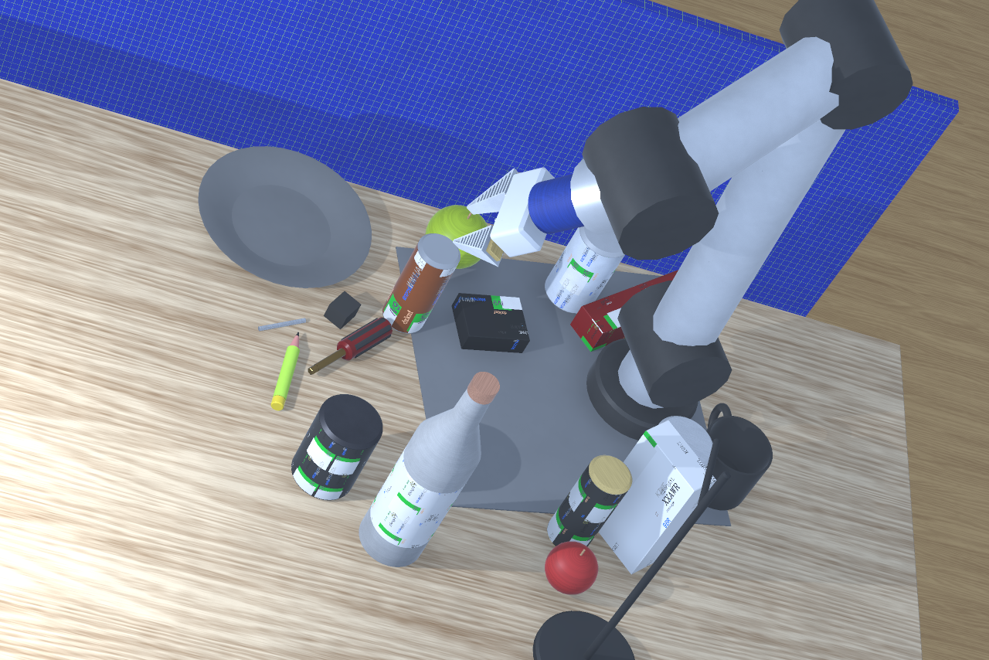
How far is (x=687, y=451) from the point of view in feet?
9.544

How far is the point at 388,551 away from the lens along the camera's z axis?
9.407ft

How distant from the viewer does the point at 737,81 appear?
264.0 cm

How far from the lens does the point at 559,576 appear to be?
2.918 metres

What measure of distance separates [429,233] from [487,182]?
0.590m

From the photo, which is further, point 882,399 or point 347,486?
point 882,399

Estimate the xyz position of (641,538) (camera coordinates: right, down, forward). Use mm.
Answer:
(169, 238, 2969)

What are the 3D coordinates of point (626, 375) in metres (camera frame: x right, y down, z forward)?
(0.158, 0.055, 3.119)

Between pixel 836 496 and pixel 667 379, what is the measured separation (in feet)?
1.008

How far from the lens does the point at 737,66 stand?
342.1cm

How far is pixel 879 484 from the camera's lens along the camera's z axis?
10.638ft

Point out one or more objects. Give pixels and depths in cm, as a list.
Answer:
- marker (286, 375): 297.8 cm
- can (337, 447): 283.2 cm

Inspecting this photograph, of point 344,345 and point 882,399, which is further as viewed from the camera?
point 882,399

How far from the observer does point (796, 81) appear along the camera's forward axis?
2631 millimetres

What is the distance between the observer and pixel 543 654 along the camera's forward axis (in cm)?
287.3

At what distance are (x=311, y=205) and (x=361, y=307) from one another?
0.509 ft

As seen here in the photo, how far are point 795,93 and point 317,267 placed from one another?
0.723 meters

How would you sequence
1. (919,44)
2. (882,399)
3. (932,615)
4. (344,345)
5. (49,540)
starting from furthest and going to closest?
(919,44) > (932,615) > (882,399) > (344,345) > (49,540)
